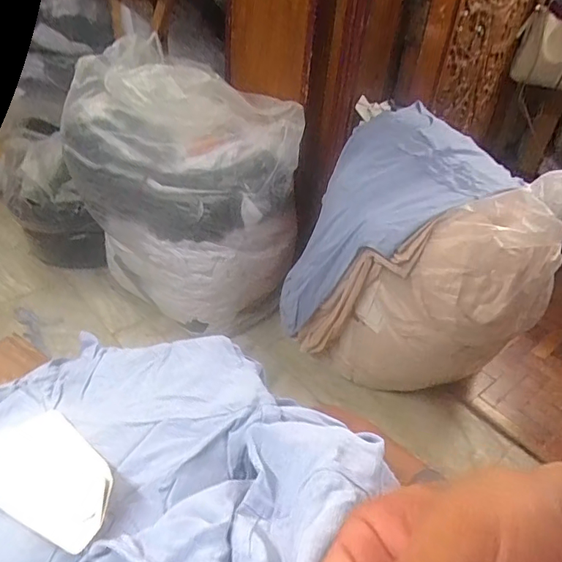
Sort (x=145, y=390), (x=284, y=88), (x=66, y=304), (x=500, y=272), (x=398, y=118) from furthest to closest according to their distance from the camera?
1. (x=66, y=304)
2. (x=284, y=88)
3. (x=398, y=118)
4. (x=500, y=272)
5. (x=145, y=390)

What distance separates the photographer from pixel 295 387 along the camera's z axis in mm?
1225

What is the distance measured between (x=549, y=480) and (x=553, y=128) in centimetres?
240.1

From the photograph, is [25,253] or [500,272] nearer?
[500,272]

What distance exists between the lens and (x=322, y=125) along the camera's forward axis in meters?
1.170

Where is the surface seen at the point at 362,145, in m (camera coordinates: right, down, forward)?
(0.185, -0.306, 1.076)

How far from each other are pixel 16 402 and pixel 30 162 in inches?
44.21

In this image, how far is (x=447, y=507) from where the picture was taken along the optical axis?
0.176m

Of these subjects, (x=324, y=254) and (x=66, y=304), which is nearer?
(x=324, y=254)

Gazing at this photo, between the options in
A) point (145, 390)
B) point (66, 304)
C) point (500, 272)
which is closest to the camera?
point (145, 390)

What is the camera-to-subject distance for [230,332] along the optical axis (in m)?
1.306

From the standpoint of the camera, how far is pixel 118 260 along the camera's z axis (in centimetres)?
131.9

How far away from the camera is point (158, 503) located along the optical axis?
0.304m

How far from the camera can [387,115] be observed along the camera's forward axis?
1079 mm

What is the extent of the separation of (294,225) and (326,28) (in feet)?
1.504

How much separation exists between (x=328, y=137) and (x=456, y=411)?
0.761 meters

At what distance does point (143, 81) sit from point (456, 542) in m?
1.067

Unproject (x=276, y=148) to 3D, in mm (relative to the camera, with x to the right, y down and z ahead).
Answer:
(-11, -296, 1057)

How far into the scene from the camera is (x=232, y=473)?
33.7 centimetres

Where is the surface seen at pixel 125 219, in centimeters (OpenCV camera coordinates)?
(-38.2, -15.2, 116.6)

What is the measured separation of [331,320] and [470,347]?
30.9 cm

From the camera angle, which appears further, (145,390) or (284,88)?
(284,88)

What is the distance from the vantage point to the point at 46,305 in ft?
4.361
